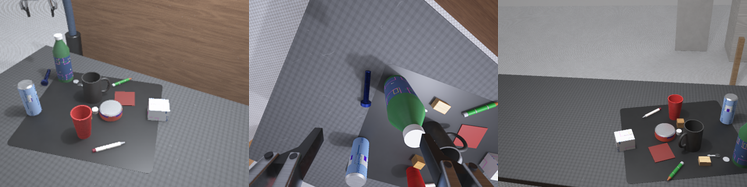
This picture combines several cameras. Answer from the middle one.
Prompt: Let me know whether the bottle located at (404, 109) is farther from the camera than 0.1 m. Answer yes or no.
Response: yes

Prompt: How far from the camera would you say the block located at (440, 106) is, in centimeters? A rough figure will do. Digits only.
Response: 37

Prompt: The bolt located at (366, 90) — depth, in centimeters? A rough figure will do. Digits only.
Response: 36

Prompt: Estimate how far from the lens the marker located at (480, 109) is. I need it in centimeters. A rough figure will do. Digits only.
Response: 39

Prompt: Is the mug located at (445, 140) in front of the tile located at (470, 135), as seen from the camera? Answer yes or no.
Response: yes

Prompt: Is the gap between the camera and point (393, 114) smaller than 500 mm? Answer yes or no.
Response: yes

